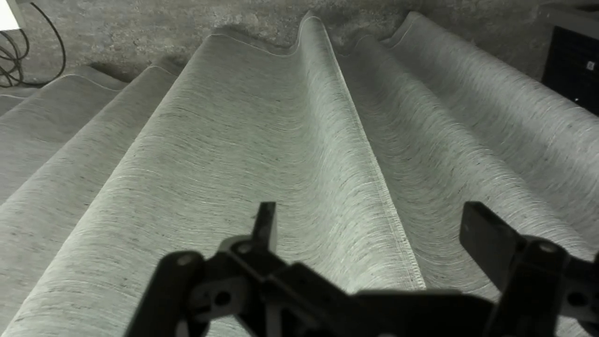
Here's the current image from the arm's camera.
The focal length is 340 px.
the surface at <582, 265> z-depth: 113 mm
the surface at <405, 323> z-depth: 85 mm
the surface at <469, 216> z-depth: 153 mm
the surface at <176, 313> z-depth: 87 mm
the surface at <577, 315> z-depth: 114 mm
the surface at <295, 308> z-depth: 85 mm
